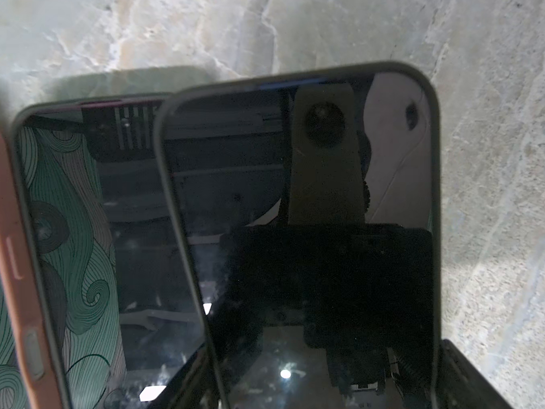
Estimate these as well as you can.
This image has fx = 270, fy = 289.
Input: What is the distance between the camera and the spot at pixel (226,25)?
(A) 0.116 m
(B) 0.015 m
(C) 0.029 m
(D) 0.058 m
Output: A
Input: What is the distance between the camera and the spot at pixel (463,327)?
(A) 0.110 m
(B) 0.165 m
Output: A
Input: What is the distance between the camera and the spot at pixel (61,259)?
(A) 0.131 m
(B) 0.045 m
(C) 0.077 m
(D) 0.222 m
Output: A
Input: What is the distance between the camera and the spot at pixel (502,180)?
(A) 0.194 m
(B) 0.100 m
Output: B
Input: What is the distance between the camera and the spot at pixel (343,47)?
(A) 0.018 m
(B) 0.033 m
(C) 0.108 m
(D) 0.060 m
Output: C
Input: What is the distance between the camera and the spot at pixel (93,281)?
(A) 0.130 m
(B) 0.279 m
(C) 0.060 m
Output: A
